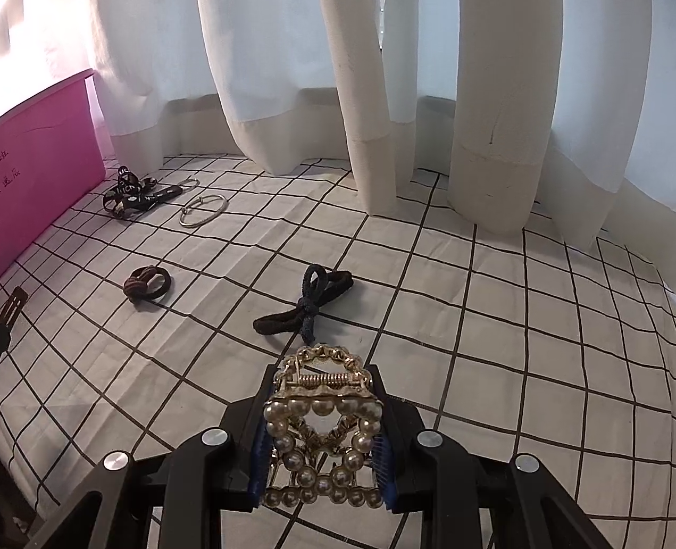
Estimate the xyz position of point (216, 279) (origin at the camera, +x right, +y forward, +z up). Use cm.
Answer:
(-8.9, 22.9, -0.2)

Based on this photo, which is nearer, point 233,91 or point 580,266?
point 580,266

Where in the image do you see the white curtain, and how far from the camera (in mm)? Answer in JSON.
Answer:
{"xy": [266, 72], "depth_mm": 282}

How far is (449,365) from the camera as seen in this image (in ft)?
0.575

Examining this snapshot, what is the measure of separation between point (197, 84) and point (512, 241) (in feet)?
1.395

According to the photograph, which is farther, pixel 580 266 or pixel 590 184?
pixel 580 266

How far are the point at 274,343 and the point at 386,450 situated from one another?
125mm

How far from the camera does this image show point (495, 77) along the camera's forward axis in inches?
7.39

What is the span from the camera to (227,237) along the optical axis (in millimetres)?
265

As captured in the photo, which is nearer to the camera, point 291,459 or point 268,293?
point 291,459

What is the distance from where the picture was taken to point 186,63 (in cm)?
34.8

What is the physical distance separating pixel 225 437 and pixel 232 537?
3.54 inches

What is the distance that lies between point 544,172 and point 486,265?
154mm

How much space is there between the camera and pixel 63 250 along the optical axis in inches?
10.99

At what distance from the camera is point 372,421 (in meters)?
0.080

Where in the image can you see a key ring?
(133, 194)

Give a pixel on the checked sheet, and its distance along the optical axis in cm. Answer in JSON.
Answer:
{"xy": [478, 354], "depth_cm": 17.9}

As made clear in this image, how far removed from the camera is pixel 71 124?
1.009 feet

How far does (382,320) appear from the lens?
0.200 meters

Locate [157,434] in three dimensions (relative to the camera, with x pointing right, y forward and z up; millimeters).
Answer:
(-98, 143, -86)
